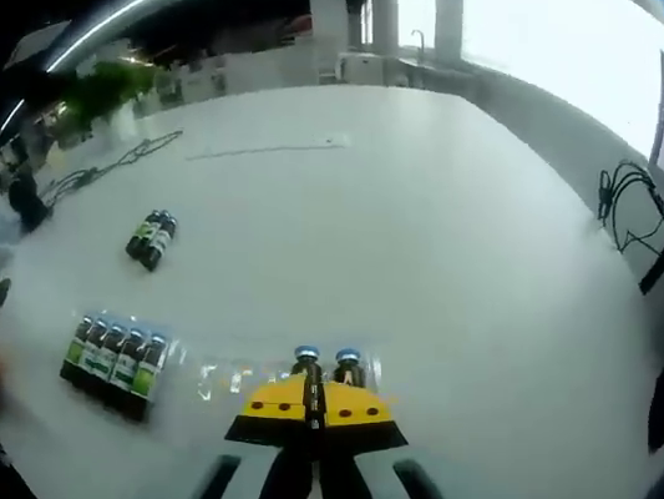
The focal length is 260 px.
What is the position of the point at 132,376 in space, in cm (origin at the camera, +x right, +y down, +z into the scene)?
(-13.8, 8.9, 12.9)

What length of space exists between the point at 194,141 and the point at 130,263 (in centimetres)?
36.1

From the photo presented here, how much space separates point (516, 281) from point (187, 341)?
0.291 meters

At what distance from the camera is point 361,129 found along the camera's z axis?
463mm

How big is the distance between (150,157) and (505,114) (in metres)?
1.448

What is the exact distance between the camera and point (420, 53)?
182.0cm

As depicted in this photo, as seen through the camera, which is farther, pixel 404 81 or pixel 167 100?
pixel 167 100

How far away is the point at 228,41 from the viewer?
10.916ft

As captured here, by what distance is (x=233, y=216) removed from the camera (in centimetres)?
28.0

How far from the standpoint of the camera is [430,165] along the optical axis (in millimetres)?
357

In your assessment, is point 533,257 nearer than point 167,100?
Yes

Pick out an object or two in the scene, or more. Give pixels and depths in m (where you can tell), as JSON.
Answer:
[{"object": "tray", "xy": [237, 379], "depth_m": 0.155}, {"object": "bottle", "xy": [307, 367]}]

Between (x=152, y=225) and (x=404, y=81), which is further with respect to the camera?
(x=404, y=81)

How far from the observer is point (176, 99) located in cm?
355.0

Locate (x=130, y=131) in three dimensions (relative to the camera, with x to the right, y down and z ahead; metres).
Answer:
(-0.687, -0.408, 0.640)

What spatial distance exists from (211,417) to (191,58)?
5.406 meters

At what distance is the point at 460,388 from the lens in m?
0.146

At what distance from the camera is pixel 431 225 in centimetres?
26.2
